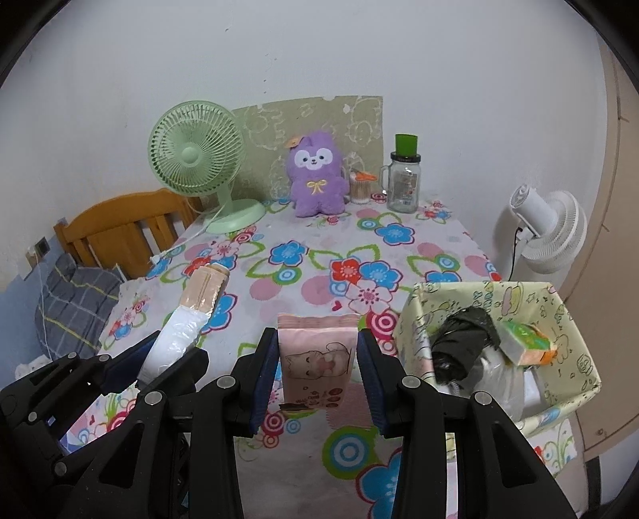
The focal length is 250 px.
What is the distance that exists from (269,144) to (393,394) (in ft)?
2.21

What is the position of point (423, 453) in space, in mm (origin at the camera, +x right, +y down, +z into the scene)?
(27, 46, 46)

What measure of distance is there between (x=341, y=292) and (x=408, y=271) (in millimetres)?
122

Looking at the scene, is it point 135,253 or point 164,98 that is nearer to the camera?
point 164,98

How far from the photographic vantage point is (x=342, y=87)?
49.3cm

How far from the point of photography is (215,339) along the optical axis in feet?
1.03

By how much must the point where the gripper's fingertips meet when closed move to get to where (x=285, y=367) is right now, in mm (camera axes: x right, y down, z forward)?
(-18, 14, -4)

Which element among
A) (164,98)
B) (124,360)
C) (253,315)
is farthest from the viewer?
(164,98)

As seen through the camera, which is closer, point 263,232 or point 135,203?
point 263,232

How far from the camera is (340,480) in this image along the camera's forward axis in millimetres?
168

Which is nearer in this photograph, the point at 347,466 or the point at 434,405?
the point at 434,405

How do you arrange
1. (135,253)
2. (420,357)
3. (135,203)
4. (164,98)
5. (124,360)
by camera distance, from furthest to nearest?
(135,253)
(135,203)
(164,98)
(420,357)
(124,360)

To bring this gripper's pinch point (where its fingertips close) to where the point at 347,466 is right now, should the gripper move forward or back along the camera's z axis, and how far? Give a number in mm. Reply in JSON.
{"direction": "forward", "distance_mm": 51}

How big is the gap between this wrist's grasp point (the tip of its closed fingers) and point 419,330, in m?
0.10

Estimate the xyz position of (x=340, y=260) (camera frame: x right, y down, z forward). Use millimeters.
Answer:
(41, -23, 430)

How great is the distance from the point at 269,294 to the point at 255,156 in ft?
1.46

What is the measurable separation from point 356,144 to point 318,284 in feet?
1.41

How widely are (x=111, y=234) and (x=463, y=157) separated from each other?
4.222 ft

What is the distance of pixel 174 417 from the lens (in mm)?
60

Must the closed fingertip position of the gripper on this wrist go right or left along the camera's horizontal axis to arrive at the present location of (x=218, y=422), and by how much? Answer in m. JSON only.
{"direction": "left", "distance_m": 0.030}

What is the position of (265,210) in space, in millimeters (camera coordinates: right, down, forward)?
(-137, -165, 624)

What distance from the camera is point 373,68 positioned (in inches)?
17.70

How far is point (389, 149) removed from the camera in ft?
1.94

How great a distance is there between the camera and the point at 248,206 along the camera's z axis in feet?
2.03

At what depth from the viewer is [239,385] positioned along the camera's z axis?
2.99 inches

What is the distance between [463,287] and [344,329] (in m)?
0.16

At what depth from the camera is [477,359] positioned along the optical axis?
0.546ft
